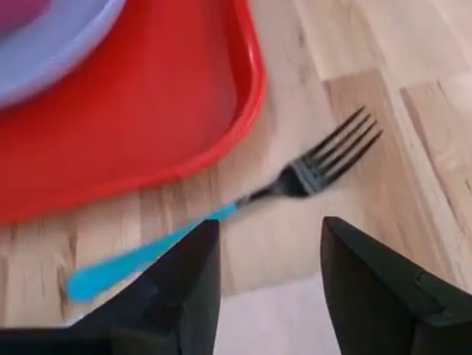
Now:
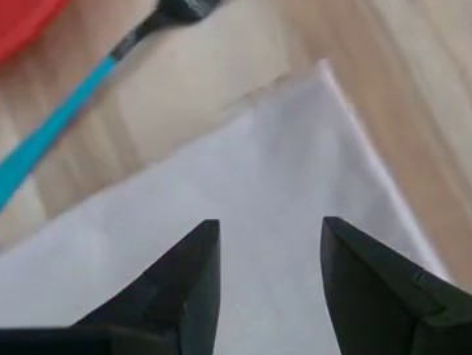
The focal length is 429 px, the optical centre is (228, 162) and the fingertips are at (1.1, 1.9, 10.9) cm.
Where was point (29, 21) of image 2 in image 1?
[179, 167]
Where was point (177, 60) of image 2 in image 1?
[281, 221]
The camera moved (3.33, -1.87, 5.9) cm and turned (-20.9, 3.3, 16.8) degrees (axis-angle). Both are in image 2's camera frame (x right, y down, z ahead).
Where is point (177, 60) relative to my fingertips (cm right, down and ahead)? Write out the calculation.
In image 1: (281, 221)
Lens distortion: small
With the camera's turn undone = (281, 221) rotated by (20.9, -3.3, -16.8) degrees = (249, 50)
Disparity in x = 249 - 177 = 72 px
Pixels from centre = 249 - 228 = 21 px
Depth = (focal length * move right - pixels from centre * move ahead) / disparity = (429 * 3.33 - 21 * 5.9) / 72 = (1428.57 - 123.9) / 72 = 1304.67 / 72 = 18.1 cm
Right of the camera = (x - centre x) * depth / focal length = (177 - 228) * 18.1 / 429 = -2.2 cm
Down from the camera = (y - centre y) * depth / focal length = (60 - 162) * 18.1 / 429 = -4.3 cm
Offset = (right, down, depth) - fingertips = (-2.2, -4.3, 18.1) - (1.1, 1.9, 10.9) = (-3.3, -6.2, 7.2) cm
Between the fingers? no
